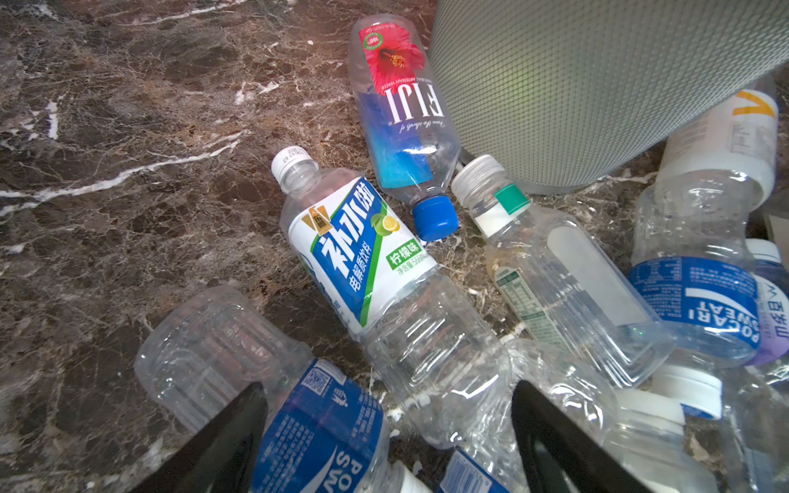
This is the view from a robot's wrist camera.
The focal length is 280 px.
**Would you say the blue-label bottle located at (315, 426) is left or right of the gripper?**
left

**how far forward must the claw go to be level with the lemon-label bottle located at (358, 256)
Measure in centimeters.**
7.4cm

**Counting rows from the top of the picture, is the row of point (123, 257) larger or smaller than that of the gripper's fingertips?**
smaller

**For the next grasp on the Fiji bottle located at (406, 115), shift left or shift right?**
right

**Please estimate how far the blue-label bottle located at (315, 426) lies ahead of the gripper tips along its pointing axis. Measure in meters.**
0.016m

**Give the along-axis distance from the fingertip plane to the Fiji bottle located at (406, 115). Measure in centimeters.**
14.5cm

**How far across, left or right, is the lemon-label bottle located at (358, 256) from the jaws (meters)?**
0.014m left

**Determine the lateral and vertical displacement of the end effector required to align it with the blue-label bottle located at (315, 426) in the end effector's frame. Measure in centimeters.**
3.1cm left, then 4.2cm down

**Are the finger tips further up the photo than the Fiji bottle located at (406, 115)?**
no

